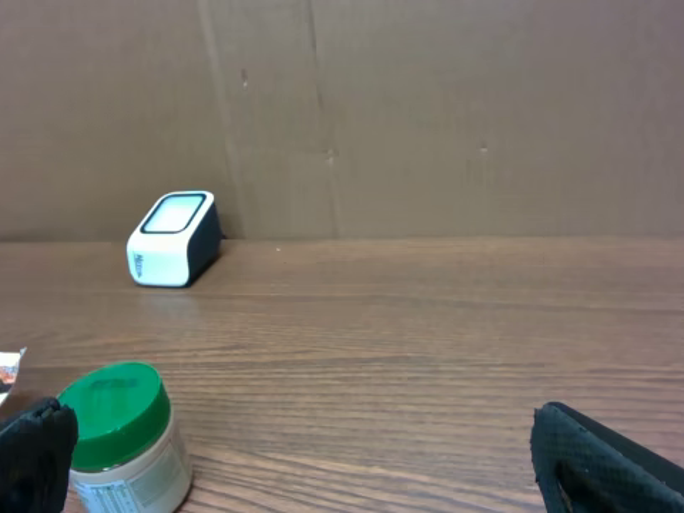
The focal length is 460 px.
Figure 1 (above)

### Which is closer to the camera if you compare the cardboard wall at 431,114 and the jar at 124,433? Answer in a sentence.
The jar sits closer.

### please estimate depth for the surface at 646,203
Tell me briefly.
Somewhere near 55.6 cm.

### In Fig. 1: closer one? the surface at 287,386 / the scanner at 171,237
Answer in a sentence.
The surface at 287,386 is in front.

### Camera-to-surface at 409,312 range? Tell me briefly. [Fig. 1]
Roughly 47.1 cm.

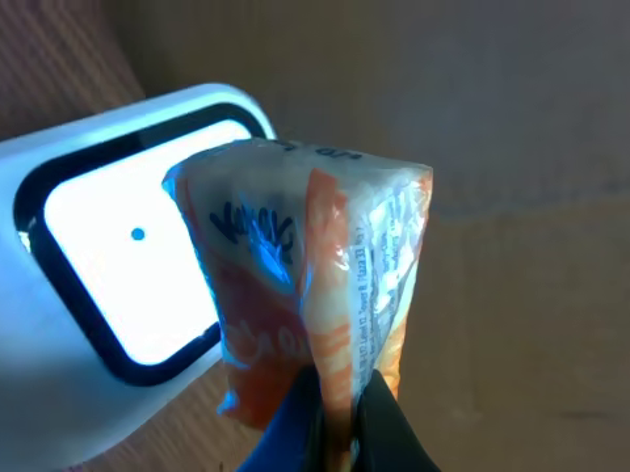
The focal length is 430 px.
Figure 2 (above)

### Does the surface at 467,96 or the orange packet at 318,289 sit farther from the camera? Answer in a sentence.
The surface at 467,96 sits farther back.

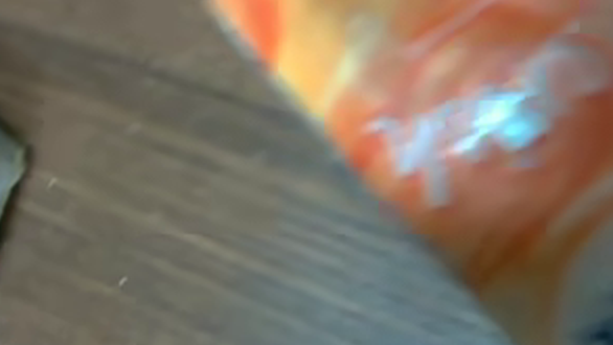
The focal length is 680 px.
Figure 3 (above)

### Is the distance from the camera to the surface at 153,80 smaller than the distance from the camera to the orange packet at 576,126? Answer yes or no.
No

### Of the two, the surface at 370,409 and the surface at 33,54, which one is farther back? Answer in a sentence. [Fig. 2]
That would be the surface at 33,54.

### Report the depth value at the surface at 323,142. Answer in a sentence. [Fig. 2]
That's 21.9 cm.

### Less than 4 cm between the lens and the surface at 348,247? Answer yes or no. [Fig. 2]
No

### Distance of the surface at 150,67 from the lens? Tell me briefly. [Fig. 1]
Looks like 61.8 cm.

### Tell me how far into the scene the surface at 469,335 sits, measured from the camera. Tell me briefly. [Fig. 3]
Roughly 12.0 cm.

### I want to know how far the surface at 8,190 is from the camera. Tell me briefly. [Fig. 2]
About 10.9 cm.

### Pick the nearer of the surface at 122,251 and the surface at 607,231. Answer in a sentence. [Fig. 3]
It looks like the surface at 607,231 is nearer.

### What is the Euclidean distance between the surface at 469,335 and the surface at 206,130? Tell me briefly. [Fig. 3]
Best guess: 6.1 cm.

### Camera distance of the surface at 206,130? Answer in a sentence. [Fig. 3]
Its depth is about 12.9 cm.

